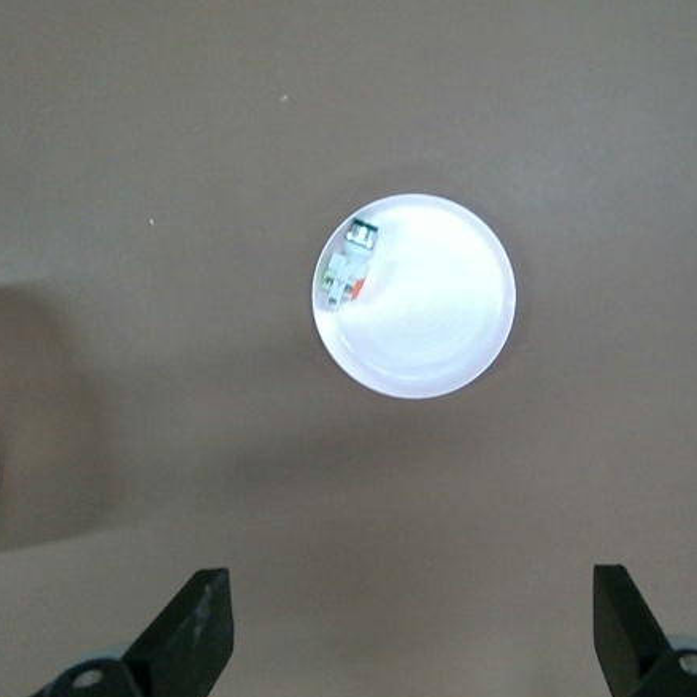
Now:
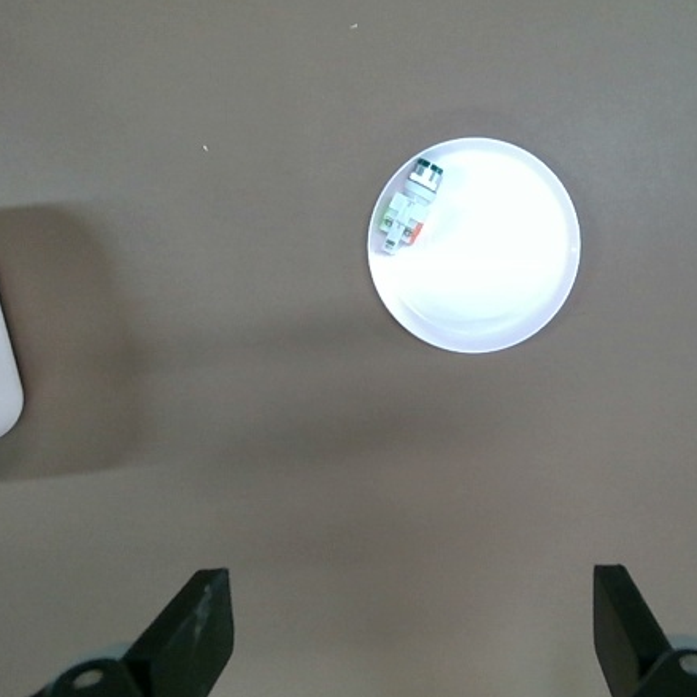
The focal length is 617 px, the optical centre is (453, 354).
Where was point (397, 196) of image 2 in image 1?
[335, 255]
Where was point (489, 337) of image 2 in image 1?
[438, 381]
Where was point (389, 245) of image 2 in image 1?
[332, 302]
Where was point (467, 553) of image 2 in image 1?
[436, 589]
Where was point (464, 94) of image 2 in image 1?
[393, 154]
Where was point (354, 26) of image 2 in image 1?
[283, 98]
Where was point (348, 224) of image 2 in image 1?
[293, 284]
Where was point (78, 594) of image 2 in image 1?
[61, 659]
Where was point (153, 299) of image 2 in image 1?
[113, 369]
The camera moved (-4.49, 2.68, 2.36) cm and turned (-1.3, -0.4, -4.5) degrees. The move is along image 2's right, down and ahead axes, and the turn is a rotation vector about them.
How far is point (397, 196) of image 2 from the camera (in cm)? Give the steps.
Match in image 1: (335, 255)
Lens distortion: small
Without the rotation = (335, 255) rotated by (1.3, 0.4, 4.5) degrees = (348, 232)
Disparity in x = 348 - 397 = -49 px
Pixels from centre = 348 - 453 = -105 px
Depth = (focal length * move right - pixels from centre * move ahead) / disparity = (617 * (-4.49) - (-105) * 2.36) / (-49) = (-2770.33 - (-247.8)) / (-49) = -2522.53 / (-49) = 51.5 cm
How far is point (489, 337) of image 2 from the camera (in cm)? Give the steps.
Match in image 1: (438, 381)
Lens distortion: small
Without the rotation = (438, 381) rotated by (1.3, 0.4, 4.5) degrees = (441, 366)
Disparity in x = 441 - 489 = -48 px
Pixels from centre = 441 - 453 = -12 px
Depth = (focal length * move right - pixels from centre * move ahead) / disparity = (617 * (-4.49) - (-12) * 2.36) / (-48) = (-2770.33 - (-28.32)) / (-48) = -2742.01 / (-48) = 57.1 cm
